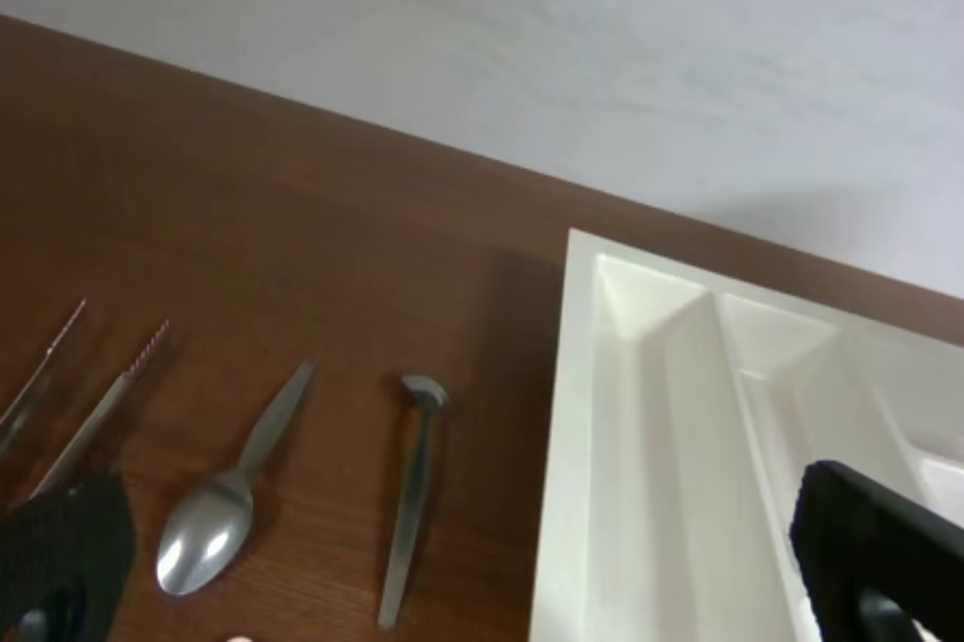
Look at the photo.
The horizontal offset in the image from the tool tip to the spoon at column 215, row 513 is 0.09 metres to the left.
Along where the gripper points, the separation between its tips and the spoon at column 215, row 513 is 0.12 metres.
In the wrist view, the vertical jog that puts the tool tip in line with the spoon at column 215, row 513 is 0.13 metres down.
